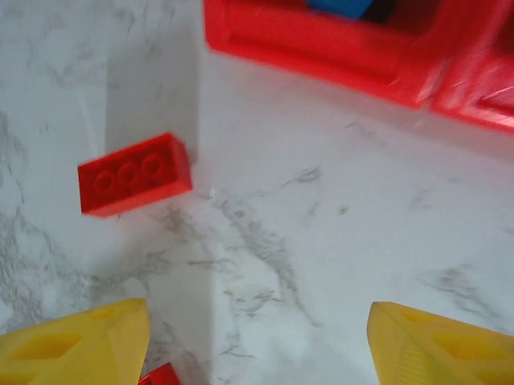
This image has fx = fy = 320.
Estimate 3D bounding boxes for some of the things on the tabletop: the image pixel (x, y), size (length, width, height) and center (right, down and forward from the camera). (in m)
red toy brick: [152, 170]; [0.066, 0.033, 0.023]; [-0.070, -0.008, 0.190] m

